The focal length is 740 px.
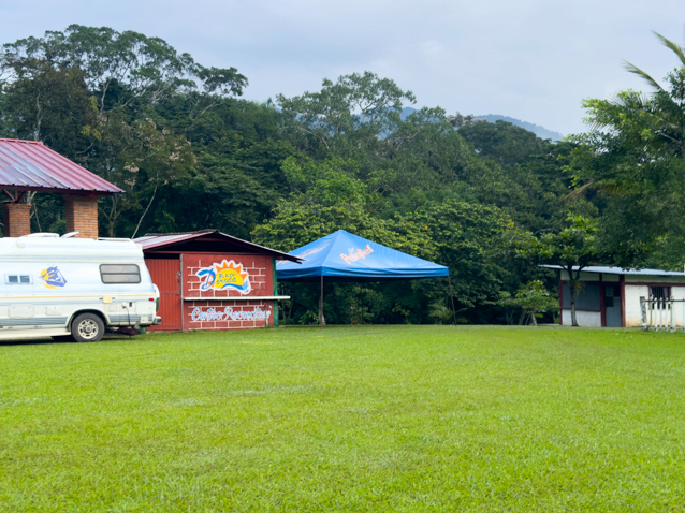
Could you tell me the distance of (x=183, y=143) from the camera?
34675 mm

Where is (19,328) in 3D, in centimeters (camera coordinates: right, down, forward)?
(-608, 136, 1409)

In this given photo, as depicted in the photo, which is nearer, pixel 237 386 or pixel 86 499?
pixel 86 499

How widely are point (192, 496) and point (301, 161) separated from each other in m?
37.5

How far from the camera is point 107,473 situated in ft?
14.1

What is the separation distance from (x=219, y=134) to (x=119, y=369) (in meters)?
33.8

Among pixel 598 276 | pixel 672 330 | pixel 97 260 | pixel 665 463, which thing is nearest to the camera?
pixel 665 463

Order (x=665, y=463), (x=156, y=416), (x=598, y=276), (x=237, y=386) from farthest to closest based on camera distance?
(x=598, y=276), (x=237, y=386), (x=156, y=416), (x=665, y=463)

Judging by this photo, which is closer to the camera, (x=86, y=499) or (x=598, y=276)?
(x=86, y=499)

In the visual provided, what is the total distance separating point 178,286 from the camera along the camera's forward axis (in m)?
18.7

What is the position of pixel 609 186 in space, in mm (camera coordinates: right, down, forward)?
(6915, -1825, 19197)

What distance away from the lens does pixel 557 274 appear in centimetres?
3150

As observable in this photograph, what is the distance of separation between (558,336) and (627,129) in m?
5.05

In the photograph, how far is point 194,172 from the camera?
3576cm

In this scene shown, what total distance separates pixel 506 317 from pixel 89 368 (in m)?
26.4

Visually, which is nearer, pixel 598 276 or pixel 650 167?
pixel 650 167

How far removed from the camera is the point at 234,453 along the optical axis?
4.77 metres

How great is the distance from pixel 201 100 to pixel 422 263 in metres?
28.0

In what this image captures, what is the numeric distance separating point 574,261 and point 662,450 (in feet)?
69.1

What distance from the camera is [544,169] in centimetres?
4226

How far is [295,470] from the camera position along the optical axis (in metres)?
4.35

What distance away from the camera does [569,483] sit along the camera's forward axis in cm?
410

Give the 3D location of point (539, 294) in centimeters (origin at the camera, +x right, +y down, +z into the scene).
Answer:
(743, 143, 2800)
